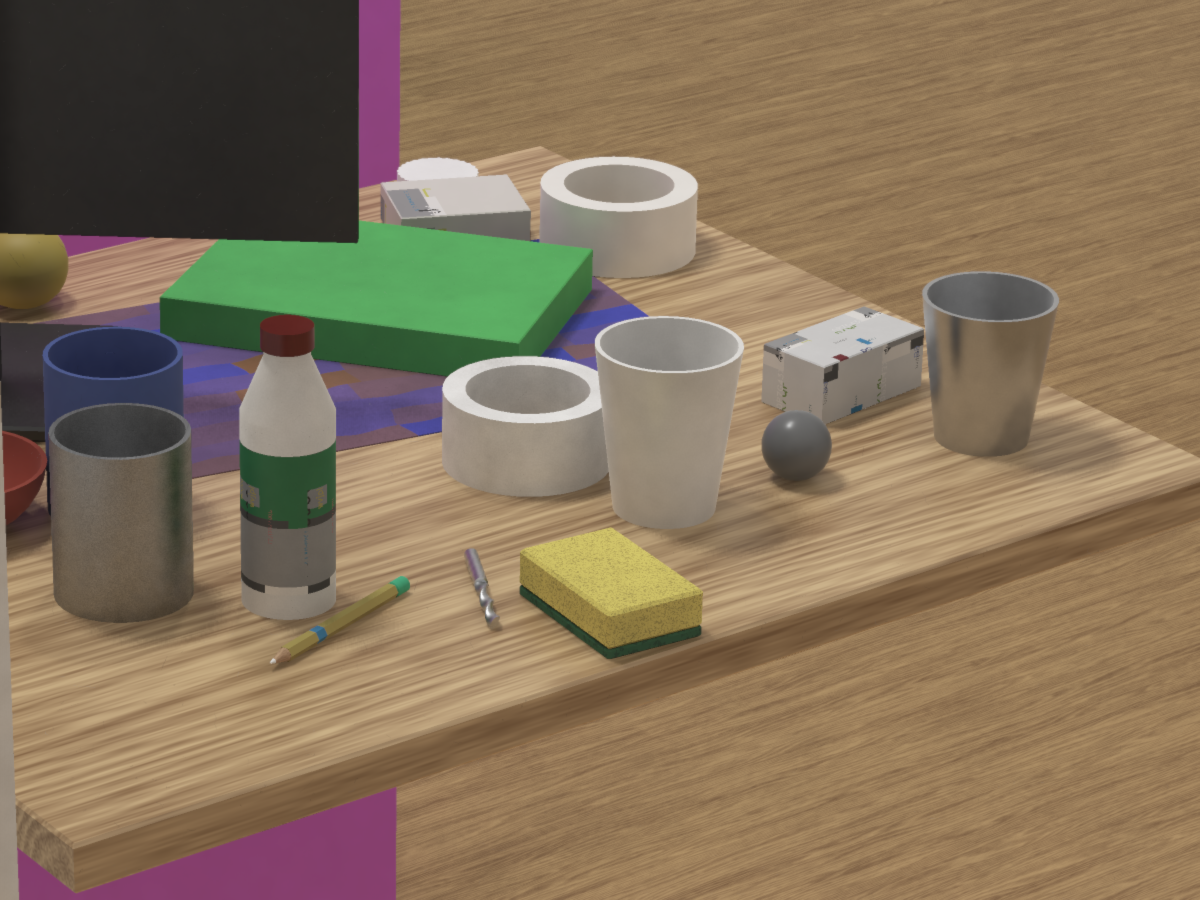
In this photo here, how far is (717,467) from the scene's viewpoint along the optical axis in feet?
8.211

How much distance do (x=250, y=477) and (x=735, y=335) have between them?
1.059 ft

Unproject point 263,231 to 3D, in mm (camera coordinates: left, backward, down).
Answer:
(208, -2623, -135)

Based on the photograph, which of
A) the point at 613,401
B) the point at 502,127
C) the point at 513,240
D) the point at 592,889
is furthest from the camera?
the point at 502,127

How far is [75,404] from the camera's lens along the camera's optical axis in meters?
2.447

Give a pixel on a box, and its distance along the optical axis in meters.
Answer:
[458,206], 2.909 meters

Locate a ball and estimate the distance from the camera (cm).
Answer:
[796, 445], 254.6 cm

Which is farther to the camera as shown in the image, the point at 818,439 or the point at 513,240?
the point at 513,240

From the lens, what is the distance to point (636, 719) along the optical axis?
3.946 m

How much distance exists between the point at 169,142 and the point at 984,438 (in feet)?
1.745

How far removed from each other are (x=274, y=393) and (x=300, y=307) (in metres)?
0.396

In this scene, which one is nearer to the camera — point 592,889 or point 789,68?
point 592,889

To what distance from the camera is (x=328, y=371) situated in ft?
8.885

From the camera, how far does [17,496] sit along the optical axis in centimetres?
244.5

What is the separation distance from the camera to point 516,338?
268.7cm

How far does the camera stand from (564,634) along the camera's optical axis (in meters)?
2.373

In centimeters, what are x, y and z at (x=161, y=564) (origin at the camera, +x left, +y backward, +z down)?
(24.5, -236.8, 6.4)

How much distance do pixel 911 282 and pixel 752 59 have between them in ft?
2.695

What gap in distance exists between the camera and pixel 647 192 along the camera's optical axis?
293.5 cm
